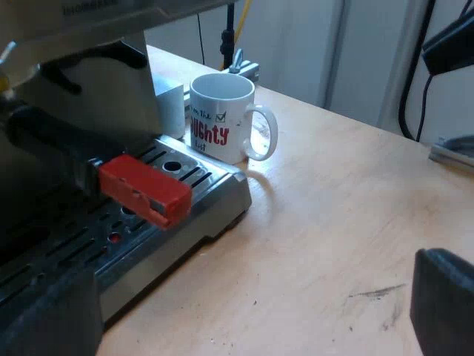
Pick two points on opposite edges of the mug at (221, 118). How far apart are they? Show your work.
Real size ≈ 10.4 cm
Edges: (191, 119), (274, 117)
Size in the image = √((274 - 191)² + (119 - 117)²) = 83 px
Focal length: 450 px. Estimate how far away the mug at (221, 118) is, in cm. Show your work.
Distance from the camera = focal length × real size / size in the image = 450 × 10.4 / 83 = 56.4 cm
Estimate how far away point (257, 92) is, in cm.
76.4
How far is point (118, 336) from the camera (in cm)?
36.9
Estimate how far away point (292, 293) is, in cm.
41.7
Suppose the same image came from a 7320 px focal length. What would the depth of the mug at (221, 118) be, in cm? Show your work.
Distance from the camera = focal length × real size / size in the image = 7320 × 10.4 / 83 = 917.2 cm
